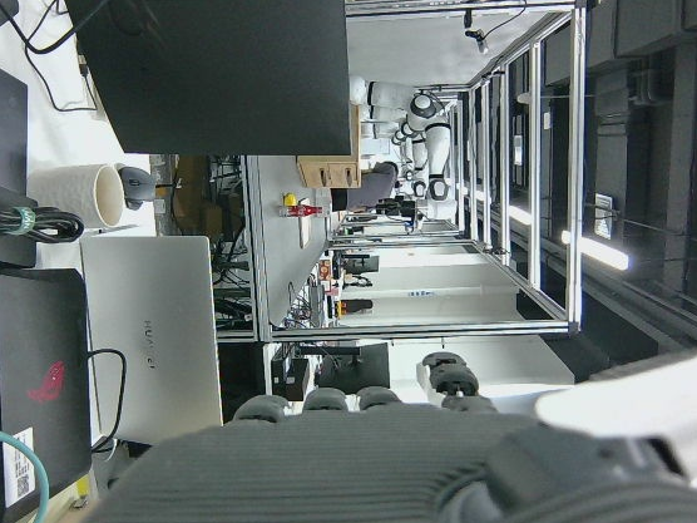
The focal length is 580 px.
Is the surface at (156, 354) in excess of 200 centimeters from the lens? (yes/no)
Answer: No.
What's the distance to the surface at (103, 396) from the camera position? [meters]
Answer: 0.859 meters.
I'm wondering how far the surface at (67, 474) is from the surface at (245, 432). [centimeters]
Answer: The distance is about 73.1 centimeters.
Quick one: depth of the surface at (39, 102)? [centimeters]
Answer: The camera is 74.2 centimeters from the surface at (39, 102).
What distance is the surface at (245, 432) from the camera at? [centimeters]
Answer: 10.2 centimeters from the camera.
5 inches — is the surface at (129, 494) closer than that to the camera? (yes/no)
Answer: Yes.
